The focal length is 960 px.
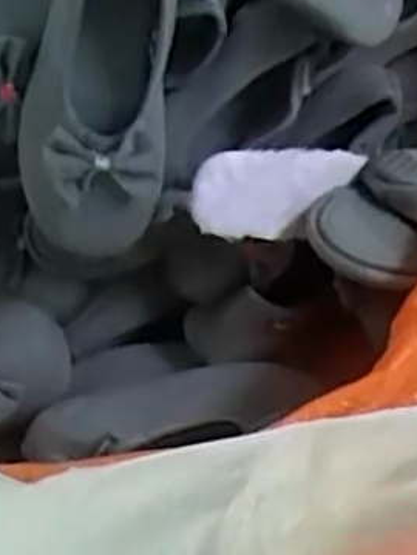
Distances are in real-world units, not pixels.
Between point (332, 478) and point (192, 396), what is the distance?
0.372m

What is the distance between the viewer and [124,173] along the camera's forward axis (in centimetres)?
64.5

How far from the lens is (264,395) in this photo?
75.6cm

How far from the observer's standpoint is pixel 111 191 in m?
0.646

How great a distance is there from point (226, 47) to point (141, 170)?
0.489 ft

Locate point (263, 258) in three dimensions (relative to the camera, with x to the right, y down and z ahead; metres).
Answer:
(0.046, -0.016, 0.797)

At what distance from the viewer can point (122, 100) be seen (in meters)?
0.673

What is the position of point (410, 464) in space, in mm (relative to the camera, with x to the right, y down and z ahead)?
(81, 76, 379)

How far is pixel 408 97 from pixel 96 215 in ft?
1.253

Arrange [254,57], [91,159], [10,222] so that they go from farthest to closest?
[10,222]
[254,57]
[91,159]

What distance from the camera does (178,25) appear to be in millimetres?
708

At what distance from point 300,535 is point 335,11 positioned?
43.3 centimetres

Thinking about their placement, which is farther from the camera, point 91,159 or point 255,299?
point 255,299

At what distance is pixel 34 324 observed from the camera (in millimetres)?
753

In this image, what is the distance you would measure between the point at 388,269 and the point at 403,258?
20 mm

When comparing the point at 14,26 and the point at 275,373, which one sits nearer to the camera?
the point at 14,26

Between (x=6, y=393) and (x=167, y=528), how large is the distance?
0.383m

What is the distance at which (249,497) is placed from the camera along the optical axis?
0.379m

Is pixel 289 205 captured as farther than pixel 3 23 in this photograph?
Yes

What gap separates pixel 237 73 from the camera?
727 millimetres

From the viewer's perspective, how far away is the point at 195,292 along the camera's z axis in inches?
31.86

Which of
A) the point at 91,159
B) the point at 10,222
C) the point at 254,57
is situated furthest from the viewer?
the point at 10,222

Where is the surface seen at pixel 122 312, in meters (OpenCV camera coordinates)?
(-0.071, 0.029, 0.801)
